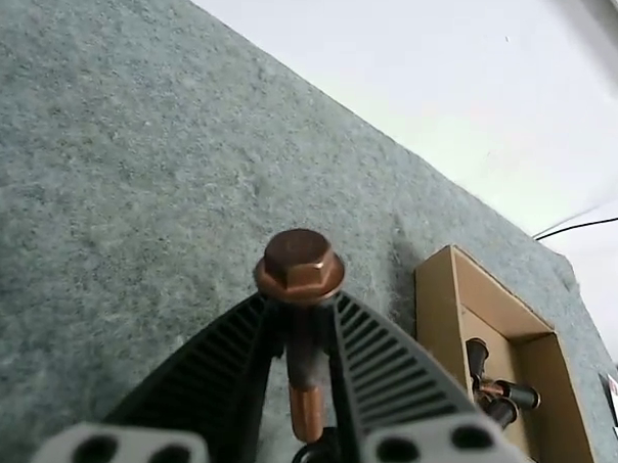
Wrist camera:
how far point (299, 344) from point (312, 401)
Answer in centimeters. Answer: Approximately 2.1 cm.
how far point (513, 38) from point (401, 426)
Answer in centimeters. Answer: Approximately 49.7 cm.
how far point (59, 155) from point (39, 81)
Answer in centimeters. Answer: Approximately 5.1 cm.
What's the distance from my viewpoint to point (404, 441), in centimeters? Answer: Approximately 7.5 cm.
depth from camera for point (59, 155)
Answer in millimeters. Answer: Approximately 227 mm.
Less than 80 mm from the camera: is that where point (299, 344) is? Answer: No.
